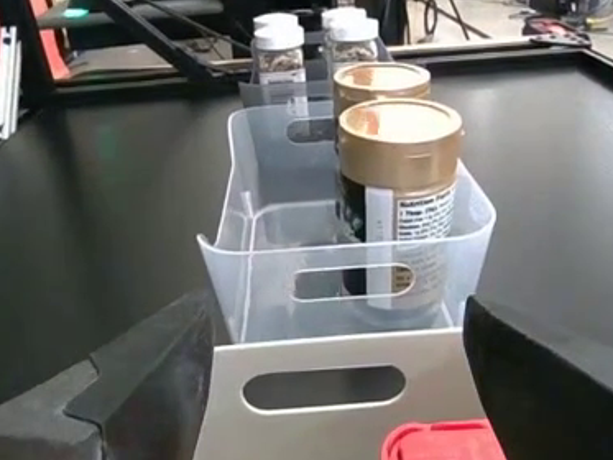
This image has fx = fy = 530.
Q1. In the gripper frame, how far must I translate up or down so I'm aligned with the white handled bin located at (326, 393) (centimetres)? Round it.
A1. 11 cm down

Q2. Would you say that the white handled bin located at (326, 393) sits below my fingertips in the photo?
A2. yes

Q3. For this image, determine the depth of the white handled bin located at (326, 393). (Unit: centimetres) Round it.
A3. ~26 cm

